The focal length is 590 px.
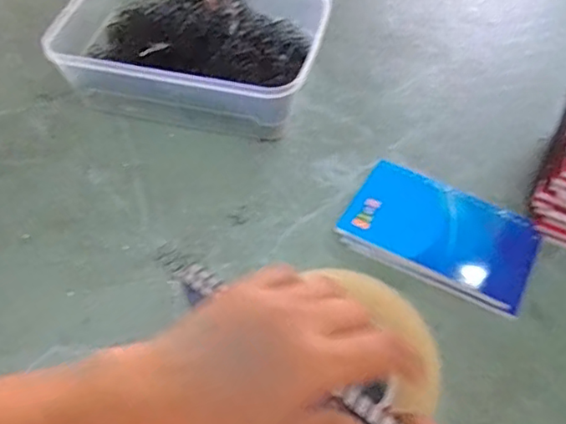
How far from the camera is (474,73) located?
1.925ft

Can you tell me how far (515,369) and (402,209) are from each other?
140mm

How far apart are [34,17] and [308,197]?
1.257 ft

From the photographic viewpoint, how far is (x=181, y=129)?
0.545 meters

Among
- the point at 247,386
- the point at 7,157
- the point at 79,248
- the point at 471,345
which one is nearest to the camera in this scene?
the point at 247,386

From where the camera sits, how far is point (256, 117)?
49.9 centimetres

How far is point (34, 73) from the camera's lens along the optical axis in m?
0.595

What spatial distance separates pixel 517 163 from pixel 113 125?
365 millimetres

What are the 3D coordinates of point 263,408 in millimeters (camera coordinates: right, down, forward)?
(-7, 76, 232)

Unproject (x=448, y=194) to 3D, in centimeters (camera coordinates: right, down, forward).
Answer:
(13.4, -1.5, 47.3)

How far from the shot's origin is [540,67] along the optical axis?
0.581 metres

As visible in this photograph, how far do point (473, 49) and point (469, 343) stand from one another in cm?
33.6

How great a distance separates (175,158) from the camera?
1.727 feet

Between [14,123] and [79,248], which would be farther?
[14,123]

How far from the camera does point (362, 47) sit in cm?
60.9

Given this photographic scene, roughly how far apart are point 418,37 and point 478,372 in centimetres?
37.1

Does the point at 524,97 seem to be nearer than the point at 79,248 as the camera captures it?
No

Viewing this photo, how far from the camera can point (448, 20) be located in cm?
64.2

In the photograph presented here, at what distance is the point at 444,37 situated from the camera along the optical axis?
24.58 inches

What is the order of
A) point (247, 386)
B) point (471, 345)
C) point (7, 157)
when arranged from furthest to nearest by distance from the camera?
point (7, 157), point (471, 345), point (247, 386)

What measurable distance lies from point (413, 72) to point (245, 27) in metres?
0.174

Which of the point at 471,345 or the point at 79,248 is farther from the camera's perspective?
the point at 79,248

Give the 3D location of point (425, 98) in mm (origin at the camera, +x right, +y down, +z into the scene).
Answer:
(138, -110, 566)
